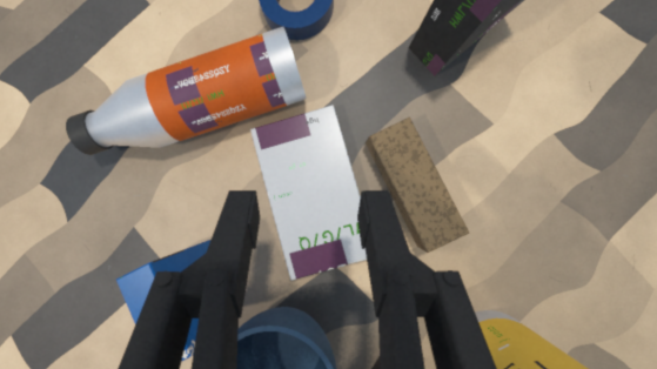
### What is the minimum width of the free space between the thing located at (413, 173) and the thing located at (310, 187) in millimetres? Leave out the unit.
16

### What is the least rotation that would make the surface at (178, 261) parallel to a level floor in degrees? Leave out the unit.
90

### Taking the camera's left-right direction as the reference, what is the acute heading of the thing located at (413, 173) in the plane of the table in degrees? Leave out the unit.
64

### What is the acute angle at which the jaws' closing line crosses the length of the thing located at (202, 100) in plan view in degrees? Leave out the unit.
18

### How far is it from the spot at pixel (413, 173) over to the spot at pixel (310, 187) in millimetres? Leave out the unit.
72

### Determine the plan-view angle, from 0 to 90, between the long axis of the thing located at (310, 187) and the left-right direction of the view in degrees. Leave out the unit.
74

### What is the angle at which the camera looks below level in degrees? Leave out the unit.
88

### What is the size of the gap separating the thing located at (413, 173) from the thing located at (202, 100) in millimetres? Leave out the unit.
52

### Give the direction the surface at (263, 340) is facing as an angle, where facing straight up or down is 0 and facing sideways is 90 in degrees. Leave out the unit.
0

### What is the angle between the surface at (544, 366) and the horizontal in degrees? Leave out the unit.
90

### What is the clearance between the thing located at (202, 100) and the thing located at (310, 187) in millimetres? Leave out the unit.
8

